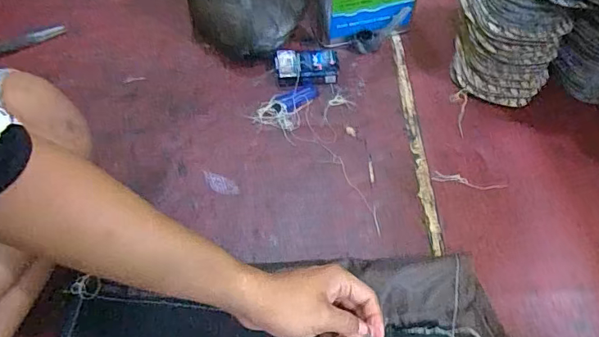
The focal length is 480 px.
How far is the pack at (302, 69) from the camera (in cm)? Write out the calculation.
Opposite edges: (274, 67), (339, 66)
True size ~ 9.9 cm
Apparent size = sqrt((339 - 274)**2 + (67 - 66)**2) = 65 px
Distance = focal length * true size / apparent size = 480 * 9.9 / 65 = 73.1 cm
